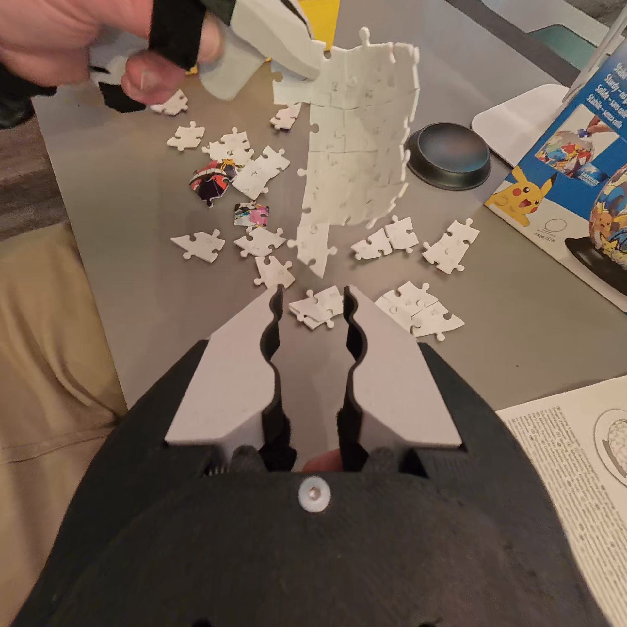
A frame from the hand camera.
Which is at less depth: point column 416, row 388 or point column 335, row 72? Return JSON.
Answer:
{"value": "point column 416, row 388"}
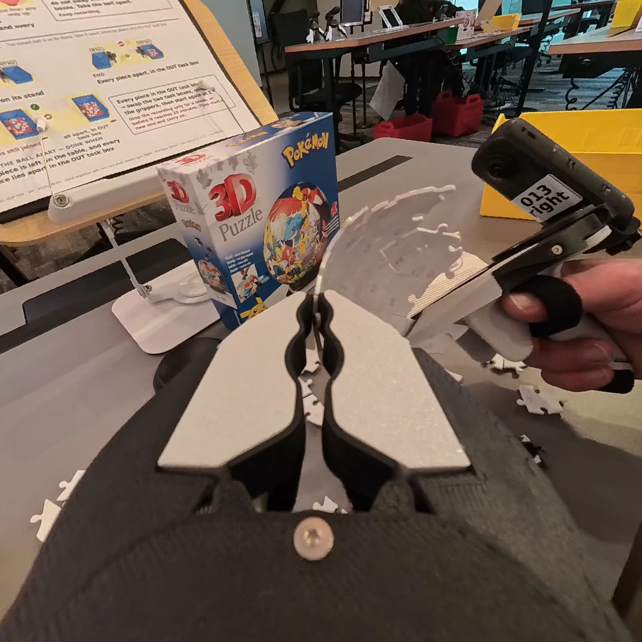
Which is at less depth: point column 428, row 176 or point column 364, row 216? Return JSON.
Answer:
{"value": "point column 364, row 216"}
